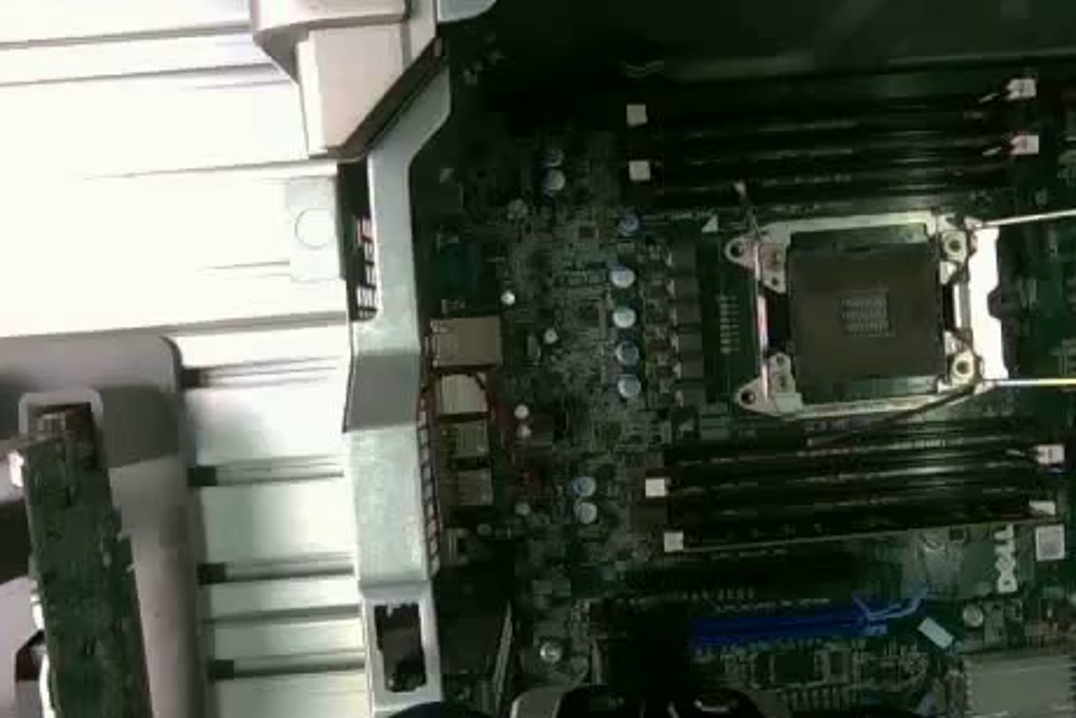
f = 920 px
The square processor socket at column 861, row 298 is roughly 2 inches across.
